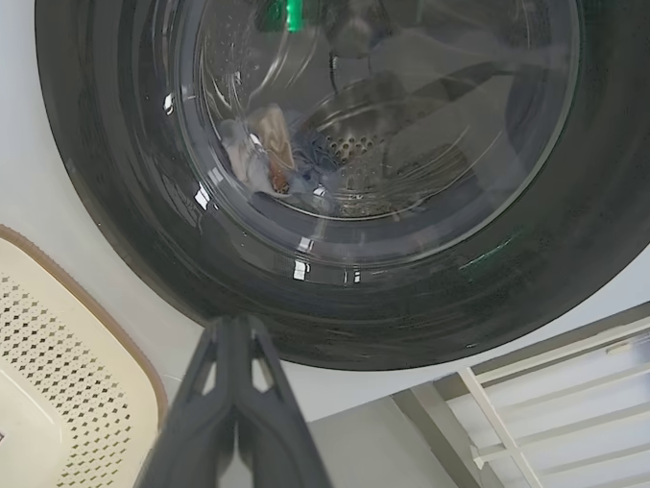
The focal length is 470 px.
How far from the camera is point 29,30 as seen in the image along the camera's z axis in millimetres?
328

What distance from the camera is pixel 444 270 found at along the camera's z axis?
41.9 cm

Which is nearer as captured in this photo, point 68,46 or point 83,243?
point 68,46

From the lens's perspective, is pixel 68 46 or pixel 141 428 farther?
pixel 141 428

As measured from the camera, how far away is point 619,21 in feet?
1.049

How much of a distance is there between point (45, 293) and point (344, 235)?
30.3cm

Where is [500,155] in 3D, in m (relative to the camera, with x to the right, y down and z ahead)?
(0.137, -0.071, 0.401)

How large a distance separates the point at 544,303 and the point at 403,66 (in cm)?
21.9

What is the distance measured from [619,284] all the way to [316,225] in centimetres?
25.6

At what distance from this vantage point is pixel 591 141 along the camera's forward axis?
0.358 m

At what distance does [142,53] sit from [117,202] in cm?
12.2

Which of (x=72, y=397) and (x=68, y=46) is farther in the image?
(x=72, y=397)

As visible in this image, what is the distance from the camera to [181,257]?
401 mm

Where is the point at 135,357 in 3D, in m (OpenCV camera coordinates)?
(-0.200, 0.121, 0.471)

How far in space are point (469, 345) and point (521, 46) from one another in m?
0.238

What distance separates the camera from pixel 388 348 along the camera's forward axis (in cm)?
43.5

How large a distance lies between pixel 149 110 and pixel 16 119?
129 mm

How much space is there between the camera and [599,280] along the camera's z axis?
1.288 ft

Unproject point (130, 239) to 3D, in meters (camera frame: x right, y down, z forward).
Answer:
(-0.171, -0.004, 0.390)

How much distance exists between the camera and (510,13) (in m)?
0.355

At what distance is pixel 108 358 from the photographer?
470 mm
